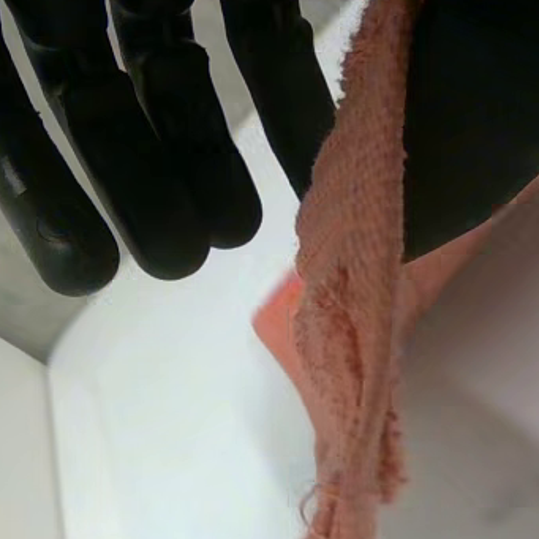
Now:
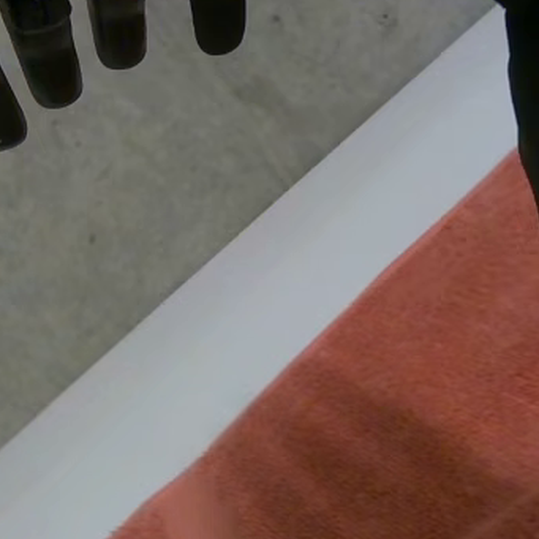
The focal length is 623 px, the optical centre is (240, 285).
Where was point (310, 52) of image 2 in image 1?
out of view
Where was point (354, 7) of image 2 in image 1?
out of view
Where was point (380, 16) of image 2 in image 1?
out of view
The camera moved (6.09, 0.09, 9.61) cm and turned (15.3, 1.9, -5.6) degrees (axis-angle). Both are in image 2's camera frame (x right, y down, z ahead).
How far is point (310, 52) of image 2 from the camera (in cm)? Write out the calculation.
Match in image 1: out of view, so can't triangulate
Estimated depth ~ 69.3 cm
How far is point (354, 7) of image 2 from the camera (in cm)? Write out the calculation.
Match in image 1: out of view, so can't triangulate
Estimated depth ~ 70.3 cm
